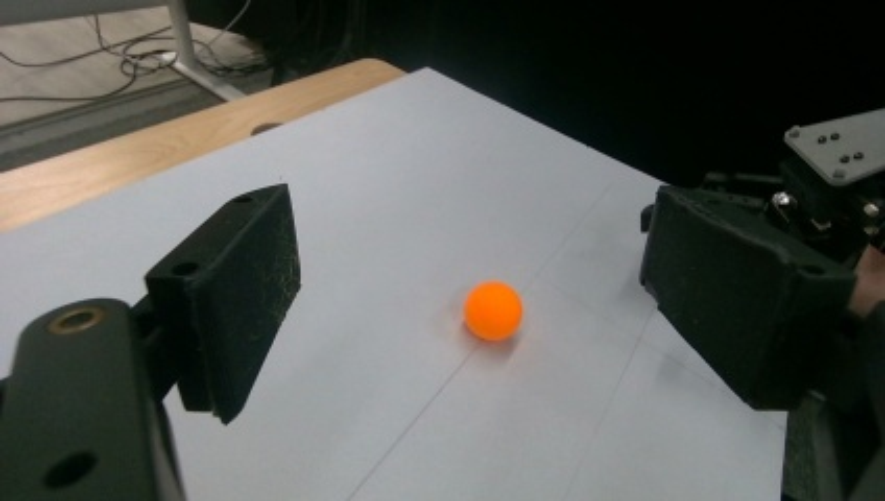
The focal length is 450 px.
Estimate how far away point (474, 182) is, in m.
0.456
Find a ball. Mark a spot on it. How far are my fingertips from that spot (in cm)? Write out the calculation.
Where the fingertips would meet: pixel (462, 230), depth ≈ 10.8 cm
Ball: pixel (493, 309), depth ≈ 29.6 cm
Forward = object depth − fingertip depth = 29.6 − 10.8 = 18.8 cm
Right of the fingertips ≈ 2.9 cm
Down from the fingertips ≈ 4.3 cm
Total distance = √(forward² + right² + down²) = √(18.8² + 2.9² + 4.3²) = 19.5 cm
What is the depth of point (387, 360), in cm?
29.3
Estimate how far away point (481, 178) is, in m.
0.465
